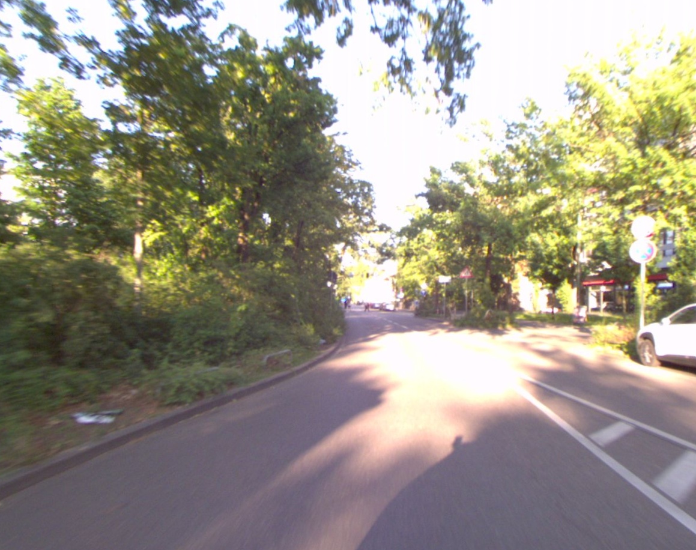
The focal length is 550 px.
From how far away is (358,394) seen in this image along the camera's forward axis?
9.63 m

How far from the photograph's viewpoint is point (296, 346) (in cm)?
1520

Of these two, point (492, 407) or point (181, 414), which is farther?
point (492, 407)

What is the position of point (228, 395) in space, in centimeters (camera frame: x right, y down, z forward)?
(-198, 204, 916)

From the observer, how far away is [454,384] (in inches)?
407

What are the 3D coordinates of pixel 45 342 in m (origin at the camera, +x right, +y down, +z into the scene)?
(-4.11, 0.95, 7.64)

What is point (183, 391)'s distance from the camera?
25.4 ft

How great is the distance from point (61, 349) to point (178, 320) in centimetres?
287

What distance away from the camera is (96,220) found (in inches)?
1133

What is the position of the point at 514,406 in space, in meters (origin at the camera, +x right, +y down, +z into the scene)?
(2.55, 2.01, 8.12)

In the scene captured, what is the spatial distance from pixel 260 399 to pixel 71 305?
134 inches

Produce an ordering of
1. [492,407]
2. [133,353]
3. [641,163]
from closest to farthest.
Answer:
[492,407] < [133,353] < [641,163]

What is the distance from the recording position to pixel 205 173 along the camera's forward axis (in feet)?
34.6

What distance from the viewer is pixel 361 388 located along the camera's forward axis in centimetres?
1025

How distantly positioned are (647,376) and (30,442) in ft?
37.4

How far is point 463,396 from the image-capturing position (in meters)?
9.08

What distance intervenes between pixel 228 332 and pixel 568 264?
94.8 ft

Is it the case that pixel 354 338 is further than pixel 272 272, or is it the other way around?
pixel 354 338

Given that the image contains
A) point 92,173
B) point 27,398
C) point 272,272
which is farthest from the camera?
point 272,272

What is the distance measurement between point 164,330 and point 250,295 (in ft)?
13.2

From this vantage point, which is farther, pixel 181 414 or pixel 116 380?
pixel 116 380

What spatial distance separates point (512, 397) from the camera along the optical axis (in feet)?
29.1

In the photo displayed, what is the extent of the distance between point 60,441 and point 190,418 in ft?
5.55
